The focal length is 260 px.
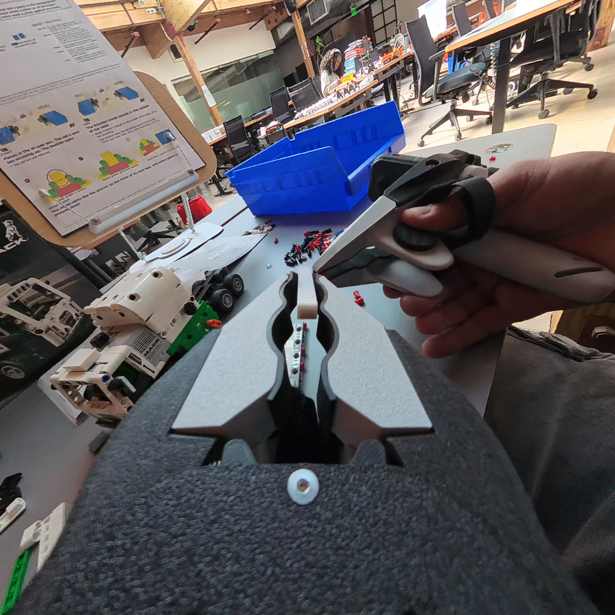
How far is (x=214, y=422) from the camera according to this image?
6.5cm

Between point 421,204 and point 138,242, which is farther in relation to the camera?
point 138,242

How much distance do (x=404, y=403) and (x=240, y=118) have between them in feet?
17.89

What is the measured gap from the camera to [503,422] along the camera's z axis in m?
0.27

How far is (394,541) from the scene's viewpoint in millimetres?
43

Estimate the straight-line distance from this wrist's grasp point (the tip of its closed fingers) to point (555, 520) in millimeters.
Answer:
277

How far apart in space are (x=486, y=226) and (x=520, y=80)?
144.49 inches

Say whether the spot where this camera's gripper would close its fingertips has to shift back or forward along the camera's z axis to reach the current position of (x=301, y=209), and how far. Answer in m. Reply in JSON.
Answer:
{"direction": "forward", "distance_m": 0.340}

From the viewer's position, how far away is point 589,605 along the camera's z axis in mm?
40

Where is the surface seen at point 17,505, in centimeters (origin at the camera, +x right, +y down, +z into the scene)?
(-24.3, 16.6, 21.6)

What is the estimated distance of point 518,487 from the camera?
53 mm

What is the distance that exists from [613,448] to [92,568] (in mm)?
356

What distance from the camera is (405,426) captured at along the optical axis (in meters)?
0.06

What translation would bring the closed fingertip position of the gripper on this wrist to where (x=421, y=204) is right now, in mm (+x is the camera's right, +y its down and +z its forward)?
(70, -49, 6)

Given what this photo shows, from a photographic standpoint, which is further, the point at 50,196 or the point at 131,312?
the point at 50,196

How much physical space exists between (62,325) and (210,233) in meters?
0.33

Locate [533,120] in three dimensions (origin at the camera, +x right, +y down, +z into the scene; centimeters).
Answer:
(201.2, -166.2, 229.4)

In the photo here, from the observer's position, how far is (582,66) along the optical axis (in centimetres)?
280.6

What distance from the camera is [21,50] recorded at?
0.44 m

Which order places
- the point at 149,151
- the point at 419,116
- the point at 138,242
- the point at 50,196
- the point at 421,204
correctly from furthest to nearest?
the point at 419,116 → the point at 138,242 → the point at 149,151 → the point at 50,196 → the point at 421,204

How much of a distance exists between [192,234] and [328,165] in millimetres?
419

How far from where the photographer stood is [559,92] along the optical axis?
2542 millimetres

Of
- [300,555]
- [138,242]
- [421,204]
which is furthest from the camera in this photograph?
[138,242]

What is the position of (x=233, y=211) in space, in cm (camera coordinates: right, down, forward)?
(-20.0, -25.9, 69.9)

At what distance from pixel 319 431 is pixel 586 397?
300mm

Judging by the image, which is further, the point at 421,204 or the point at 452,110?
the point at 452,110

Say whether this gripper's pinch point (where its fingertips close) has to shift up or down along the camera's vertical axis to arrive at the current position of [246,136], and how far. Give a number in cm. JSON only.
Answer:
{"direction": "up", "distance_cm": 298.3}
